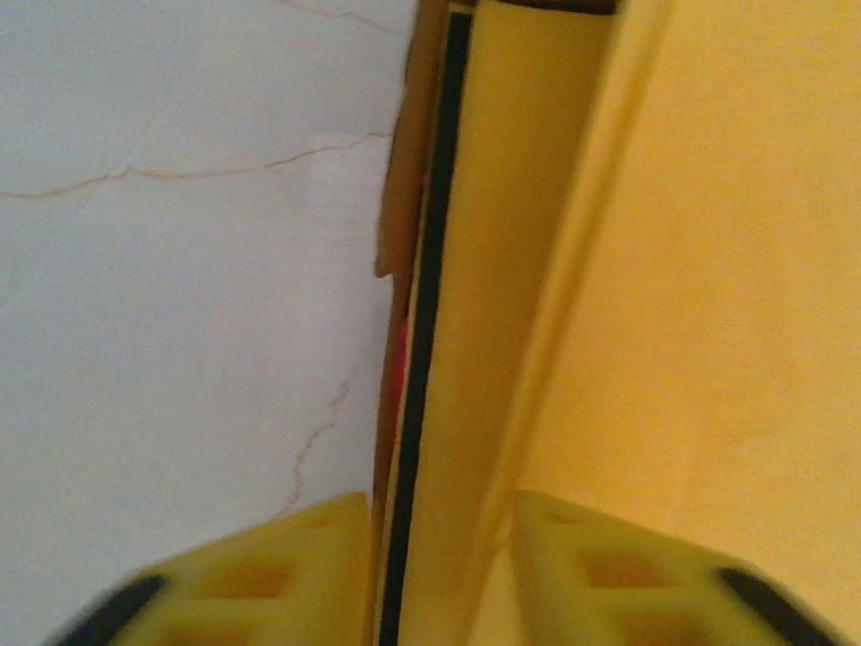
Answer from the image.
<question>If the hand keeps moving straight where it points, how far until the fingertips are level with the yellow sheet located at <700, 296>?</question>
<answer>About 46mm.</answer>
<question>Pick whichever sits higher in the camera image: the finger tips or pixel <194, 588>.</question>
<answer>In the camera image, the finger tips appear higher than pixel <194, 588>.</answer>
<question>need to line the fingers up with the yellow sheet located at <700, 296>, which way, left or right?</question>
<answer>The answer is right.</answer>
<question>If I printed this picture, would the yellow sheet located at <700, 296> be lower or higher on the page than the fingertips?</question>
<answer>The yellow sheet located at <700, 296> is higher in the picture.</answer>
